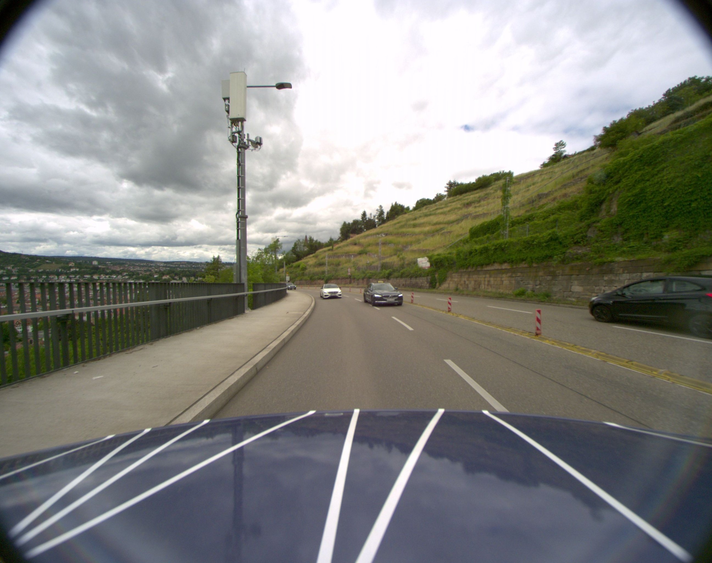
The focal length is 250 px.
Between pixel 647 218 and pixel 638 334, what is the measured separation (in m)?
7.52

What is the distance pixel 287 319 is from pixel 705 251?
1502 cm

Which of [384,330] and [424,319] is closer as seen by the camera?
[384,330]

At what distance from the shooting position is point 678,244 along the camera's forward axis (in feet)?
32.3

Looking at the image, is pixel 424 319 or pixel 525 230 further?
pixel 525 230

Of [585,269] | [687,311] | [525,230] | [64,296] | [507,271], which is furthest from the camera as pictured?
[525,230]

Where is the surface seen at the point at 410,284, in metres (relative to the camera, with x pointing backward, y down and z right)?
(-33.56, -0.03, 7.10)

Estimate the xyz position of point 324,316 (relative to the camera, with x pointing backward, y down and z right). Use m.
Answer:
(-12.28, 1.59, -1.62)

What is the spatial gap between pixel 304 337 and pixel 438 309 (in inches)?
359

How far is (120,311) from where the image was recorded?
472 centimetres

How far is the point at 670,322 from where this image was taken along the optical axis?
6356 mm

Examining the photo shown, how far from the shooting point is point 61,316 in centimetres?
374

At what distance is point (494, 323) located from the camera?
30.8 ft

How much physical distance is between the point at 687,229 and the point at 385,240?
62362mm

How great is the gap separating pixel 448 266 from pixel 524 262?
32.7ft

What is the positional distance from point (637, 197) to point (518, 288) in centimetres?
687

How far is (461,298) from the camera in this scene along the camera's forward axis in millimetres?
21188

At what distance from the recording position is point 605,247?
12.2 metres

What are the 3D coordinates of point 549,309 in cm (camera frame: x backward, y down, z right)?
(-1308, 130, 1005)

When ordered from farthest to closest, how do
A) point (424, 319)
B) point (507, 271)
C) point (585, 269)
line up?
point (507, 271)
point (585, 269)
point (424, 319)

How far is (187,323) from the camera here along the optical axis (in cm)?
671

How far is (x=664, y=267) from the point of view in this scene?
917 centimetres
